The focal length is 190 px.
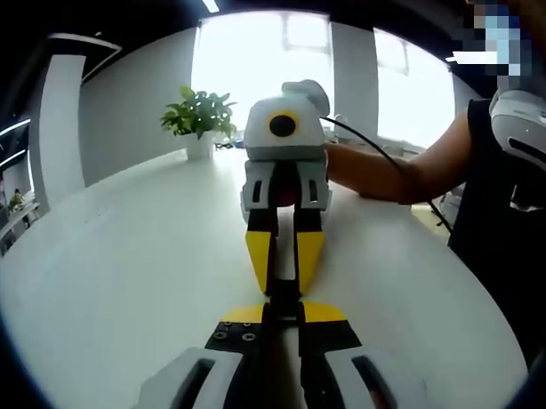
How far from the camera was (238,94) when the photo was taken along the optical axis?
6.448ft

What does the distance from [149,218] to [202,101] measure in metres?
0.669

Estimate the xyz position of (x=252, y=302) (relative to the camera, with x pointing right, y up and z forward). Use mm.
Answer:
(-16, -75, 130)

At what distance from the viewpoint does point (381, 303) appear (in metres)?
0.118

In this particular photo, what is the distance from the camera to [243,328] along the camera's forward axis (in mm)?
74

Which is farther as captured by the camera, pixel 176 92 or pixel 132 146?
pixel 132 146

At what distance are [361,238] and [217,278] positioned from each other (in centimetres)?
16.8

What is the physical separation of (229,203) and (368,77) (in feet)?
8.143

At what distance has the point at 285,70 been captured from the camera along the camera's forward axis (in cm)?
183.9

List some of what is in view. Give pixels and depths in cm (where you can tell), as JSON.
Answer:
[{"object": "white desk", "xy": [117, 276]}, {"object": "dark plastic buckle", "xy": [283, 298], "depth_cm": 12.8}, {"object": "bare forearm", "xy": [384, 174], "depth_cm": 28.7}, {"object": "potted plant", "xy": [197, 122], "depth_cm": 68.7}]

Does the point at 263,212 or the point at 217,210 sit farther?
the point at 217,210

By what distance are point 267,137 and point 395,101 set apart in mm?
2635

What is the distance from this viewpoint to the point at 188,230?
23.2 cm

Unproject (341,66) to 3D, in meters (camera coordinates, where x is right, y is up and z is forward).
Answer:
(0.814, 1.705, 1.727)

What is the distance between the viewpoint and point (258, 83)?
1.910 metres

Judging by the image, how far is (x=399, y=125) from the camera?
193.7 cm

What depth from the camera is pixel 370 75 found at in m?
1.721
